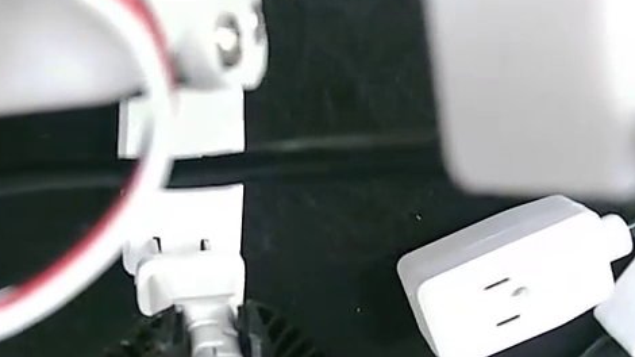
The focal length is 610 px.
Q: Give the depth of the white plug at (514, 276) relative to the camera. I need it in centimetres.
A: Roughly 15.3 cm from the viewpoint.
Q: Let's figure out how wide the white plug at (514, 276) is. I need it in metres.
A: I'd say 0.032 m.
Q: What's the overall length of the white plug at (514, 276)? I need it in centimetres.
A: Looks like 5.7 cm.
